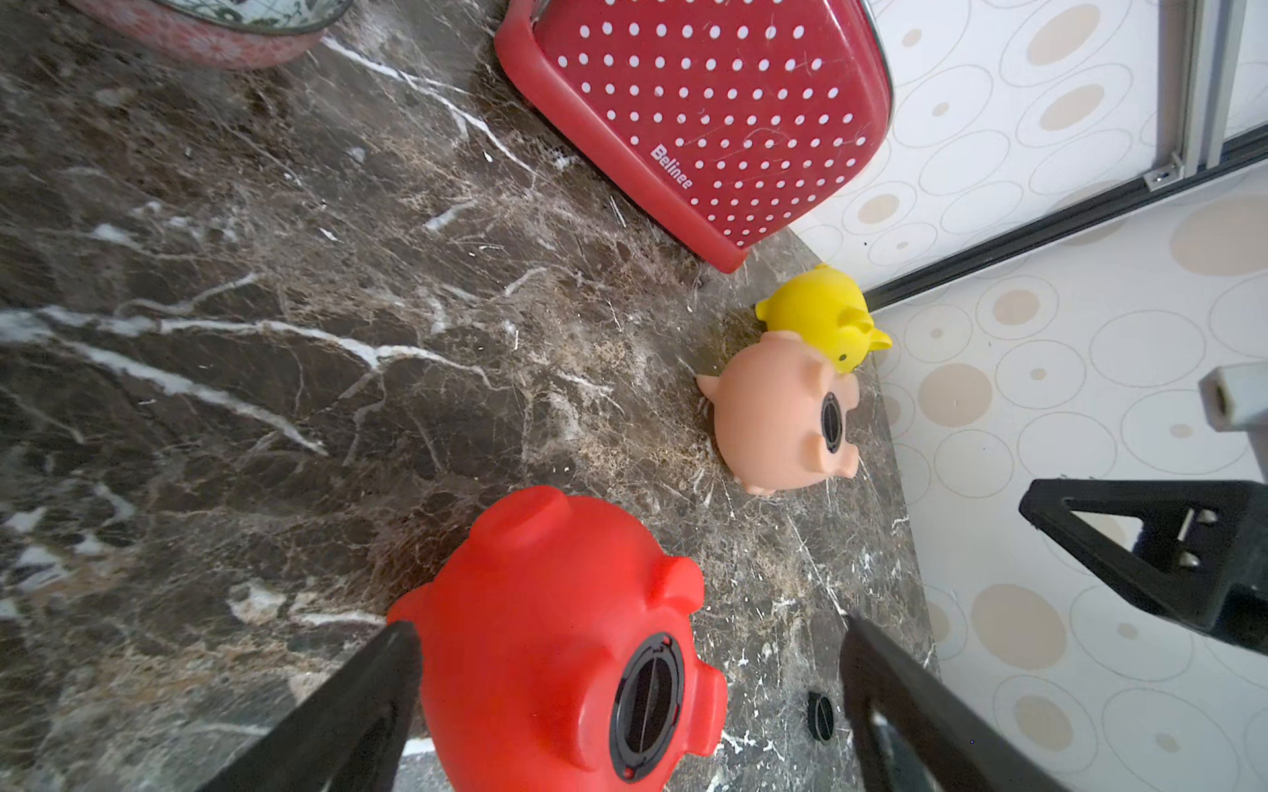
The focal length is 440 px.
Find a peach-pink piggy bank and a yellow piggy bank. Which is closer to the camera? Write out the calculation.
Peach-pink piggy bank: at (781, 397), depth ~ 32.3 cm
Yellow piggy bank: at (816, 306), depth ~ 45.4 cm
Compare the depths: 32.3 < 45.4
Closer: peach-pink piggy bank
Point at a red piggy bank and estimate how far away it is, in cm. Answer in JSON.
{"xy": [574, 694], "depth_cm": 12.4}
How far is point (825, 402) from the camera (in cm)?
33.2
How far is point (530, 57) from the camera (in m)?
0.29
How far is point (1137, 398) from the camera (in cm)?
61.0
